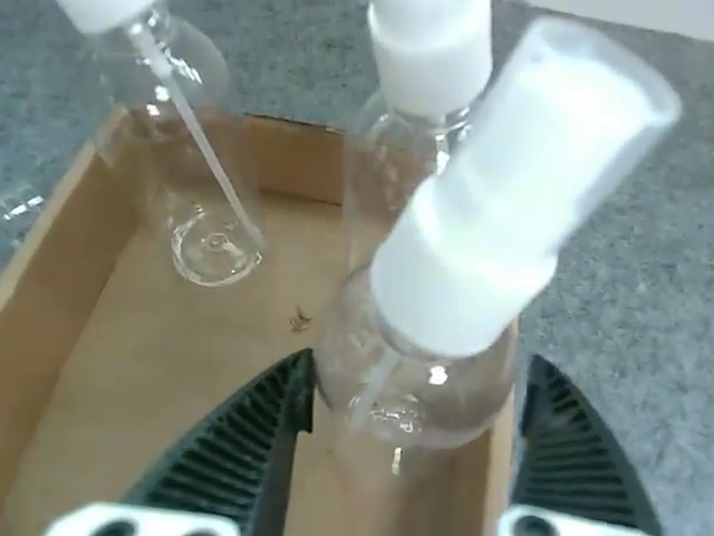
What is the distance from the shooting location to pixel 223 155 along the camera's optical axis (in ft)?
0.492

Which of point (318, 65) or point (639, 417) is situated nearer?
point (639, 417)

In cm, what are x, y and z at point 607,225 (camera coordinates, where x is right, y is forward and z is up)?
(10.5, 22.3, 1.9)

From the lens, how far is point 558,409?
0.333ft

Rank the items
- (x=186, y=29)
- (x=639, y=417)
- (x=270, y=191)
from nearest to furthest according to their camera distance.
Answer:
(x=186, y=29)
(x=639, y=417)
(x=270, y=191)

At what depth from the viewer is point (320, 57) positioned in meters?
0.266

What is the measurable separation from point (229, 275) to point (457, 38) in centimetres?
14.0

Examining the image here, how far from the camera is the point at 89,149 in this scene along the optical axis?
179mm

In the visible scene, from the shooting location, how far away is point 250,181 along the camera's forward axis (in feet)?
0.572

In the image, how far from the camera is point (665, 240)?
22.0 centimetres

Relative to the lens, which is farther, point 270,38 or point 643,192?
point 270,38

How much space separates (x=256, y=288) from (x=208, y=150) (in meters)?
0.070

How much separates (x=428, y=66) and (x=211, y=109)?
71mm

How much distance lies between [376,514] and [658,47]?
0.928 feet

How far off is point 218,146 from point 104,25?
0.044 metres

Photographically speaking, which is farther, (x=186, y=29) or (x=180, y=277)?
(x=180, y=277)

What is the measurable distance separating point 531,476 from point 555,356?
0.374ft

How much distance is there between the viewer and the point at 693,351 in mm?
196

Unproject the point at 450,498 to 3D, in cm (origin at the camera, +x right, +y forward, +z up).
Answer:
(2.6, 16.0, -7.3)

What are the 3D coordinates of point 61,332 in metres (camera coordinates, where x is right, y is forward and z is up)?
(-0.107, 0.177, -0.022)

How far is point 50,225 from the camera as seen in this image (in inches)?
6.43

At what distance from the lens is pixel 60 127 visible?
9.29 inches

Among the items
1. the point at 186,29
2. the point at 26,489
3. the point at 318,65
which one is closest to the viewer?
the point at 186,29
